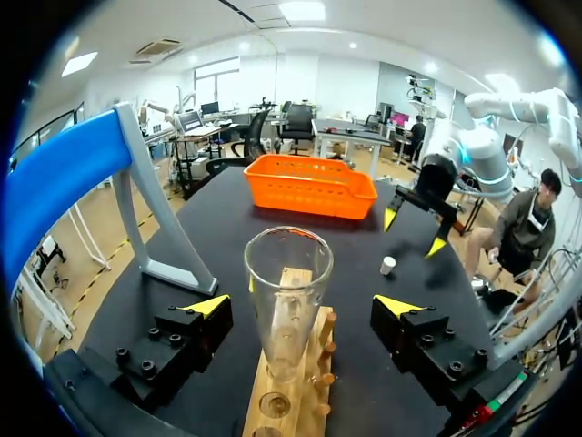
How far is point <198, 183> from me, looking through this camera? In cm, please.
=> 215.9
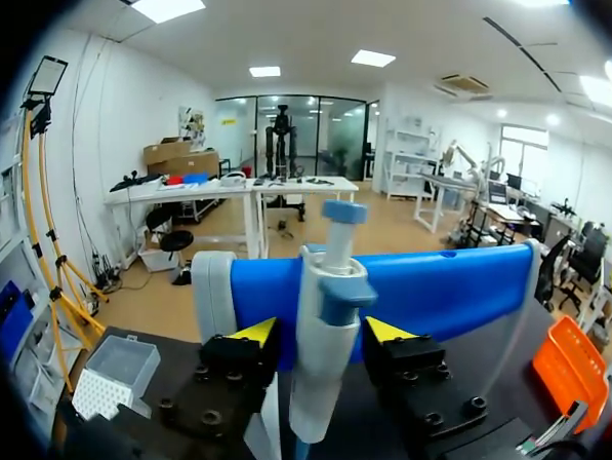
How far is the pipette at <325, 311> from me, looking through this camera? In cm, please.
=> 8.0
